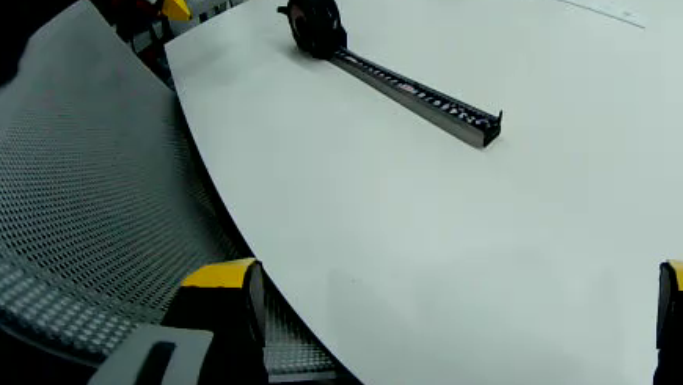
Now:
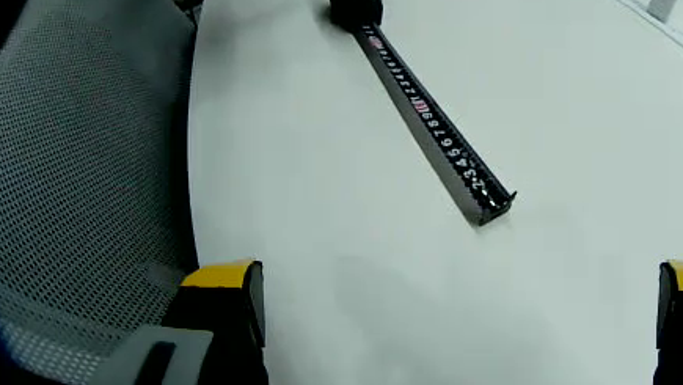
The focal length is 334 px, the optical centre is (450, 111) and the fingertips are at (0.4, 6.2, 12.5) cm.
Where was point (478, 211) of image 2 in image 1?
[477, 135]
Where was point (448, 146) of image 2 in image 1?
[439, 105]
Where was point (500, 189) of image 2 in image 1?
[488, 116]
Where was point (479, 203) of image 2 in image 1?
[480, 130]
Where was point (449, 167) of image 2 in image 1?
[446, 117]
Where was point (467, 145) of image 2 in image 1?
[452, 99]
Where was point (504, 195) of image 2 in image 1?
[493, 119]
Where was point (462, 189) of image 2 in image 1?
[460, 127]
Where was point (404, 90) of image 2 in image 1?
[388, 82]
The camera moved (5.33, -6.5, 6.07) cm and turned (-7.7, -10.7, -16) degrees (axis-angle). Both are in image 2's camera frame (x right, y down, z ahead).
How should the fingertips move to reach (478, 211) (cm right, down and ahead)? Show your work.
Match in image 1: (477, 135)
Lens distortion: small
Corrected for the turn = (477, 135) rotated by (7.7, 10.7, 16) degrees = (539, 106)
Disparity in y = 106 - 211 = -105 px
Pixels from centre = 106 - 111 = -5 px
Depth = (focal length * move down - pixels from centre * move ahead) / disparity = (334 * (-6.5) - (-5) * 6.07) / (-105) = (-2171 - (-30.35)) / (-105) = -2140.65 / (-105) = 20.4 cm
Right of the camera: about 1.7 cm
Down from the camera: about 6.3 cm
From the fingertips = (right, down, depth) - fingertips = (1.7, 6.3, 20.4) - (0.4, 6.2, 12.5) = (1.3, 0.1, 7.9) cm
Between the fingers? no
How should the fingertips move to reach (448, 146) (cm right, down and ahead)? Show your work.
Match in image 1: (439, 105)
Lens distortion: small
Corrected for the turn = (439, 105) rotated by (7.7, 10.7, 16) degrees = (510, 66)
Disparity in y = 66 - 146 = -80 px
Pixels from centre = 66 - 111 = -45 px
Depth = (focal length * move down - pixels from centre * move ahead) / disparity = (334 * (-6.5) - (-45) * 6.07) / (-80) = (-2171 - (-273.15)) / (-80) = -1897.85 / (-80) = 23.7 cm
Right of the camera = (x - centre x) * depth / focal length = (448 - 450) * 23.7 / 334 = -0.1 cm
Down from the camera = (y - centre y) * depth / focal length = (146 - 111) * 23.7 / 334 = 2.5 cm
From the fingertips = (right, down, depth) - fingertips = (-0.1, 2.5, 23.7) - (0.4, 6.2, 12.5) = (-0.5, -3.7, 11.2) cm
Between the fingers? no
